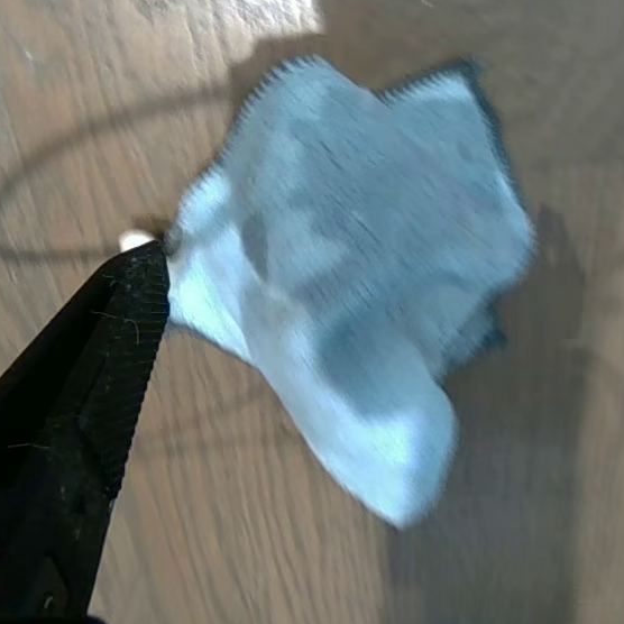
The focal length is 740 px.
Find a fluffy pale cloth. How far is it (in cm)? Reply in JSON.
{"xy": [349, 239], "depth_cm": 20.6}
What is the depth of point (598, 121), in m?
0.260
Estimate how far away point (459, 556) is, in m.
0.371
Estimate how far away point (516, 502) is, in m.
0.353
